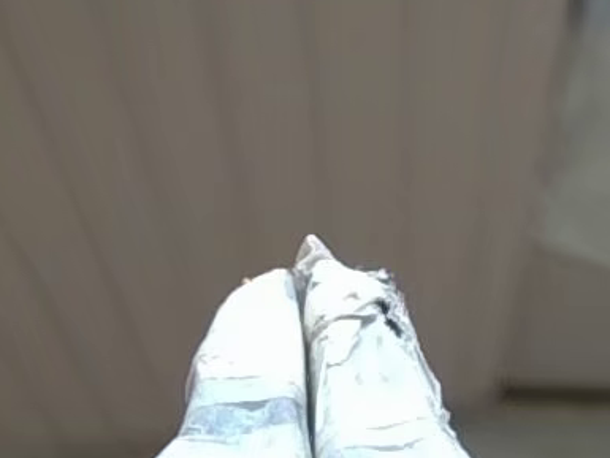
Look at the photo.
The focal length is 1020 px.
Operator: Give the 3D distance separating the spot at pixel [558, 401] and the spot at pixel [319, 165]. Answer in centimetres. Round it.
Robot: Looks like 39 centimetres.
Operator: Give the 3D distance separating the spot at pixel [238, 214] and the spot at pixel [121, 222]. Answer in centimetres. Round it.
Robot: Looks like 8 centimetres.
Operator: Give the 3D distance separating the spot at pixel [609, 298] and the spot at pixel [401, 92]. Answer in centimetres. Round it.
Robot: Looks like 26 centimetres.
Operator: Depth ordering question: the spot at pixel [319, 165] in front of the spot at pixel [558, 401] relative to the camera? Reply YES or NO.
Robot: YES
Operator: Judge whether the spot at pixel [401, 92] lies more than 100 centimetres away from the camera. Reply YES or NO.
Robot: NO
